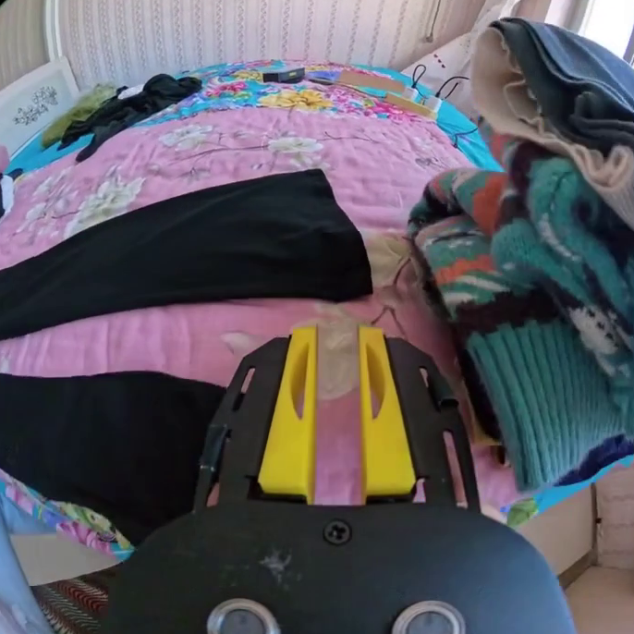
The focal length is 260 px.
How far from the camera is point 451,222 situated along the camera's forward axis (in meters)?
0.22

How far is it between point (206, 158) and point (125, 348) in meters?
0.37

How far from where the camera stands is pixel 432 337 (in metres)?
0.24

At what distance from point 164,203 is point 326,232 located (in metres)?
0.26

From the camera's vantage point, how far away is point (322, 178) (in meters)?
0.38

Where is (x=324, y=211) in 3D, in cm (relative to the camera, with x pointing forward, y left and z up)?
(33.6, -0.9, 14.3)

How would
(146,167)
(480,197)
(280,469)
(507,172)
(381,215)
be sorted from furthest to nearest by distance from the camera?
(146,167)
(381,215)
(480,197)
(507,172)
(280,469)

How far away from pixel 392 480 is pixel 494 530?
1.13 inches

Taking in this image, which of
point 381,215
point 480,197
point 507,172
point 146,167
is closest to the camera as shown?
point 507,172

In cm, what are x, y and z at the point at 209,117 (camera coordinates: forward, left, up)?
(53.9, 29.2, 51.9)

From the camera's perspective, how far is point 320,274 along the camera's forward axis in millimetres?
276

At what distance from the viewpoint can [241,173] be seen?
0.39 meters

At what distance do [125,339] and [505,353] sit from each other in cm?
32.4

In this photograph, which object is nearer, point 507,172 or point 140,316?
point 507,172

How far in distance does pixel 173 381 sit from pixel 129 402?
0.160 feet

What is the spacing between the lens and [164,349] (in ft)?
0.75

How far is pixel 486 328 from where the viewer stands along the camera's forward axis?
124 millimetres

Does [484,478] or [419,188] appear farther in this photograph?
[419,188]

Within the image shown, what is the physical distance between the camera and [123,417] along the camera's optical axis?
0.616 ft

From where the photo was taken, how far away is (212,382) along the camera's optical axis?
21.4cm

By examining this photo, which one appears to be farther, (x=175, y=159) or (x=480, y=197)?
(x=175, y=159)

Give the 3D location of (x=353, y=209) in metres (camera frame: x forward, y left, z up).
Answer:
(0.348, -0.049, 0.152)

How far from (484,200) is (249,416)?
7.86 inches
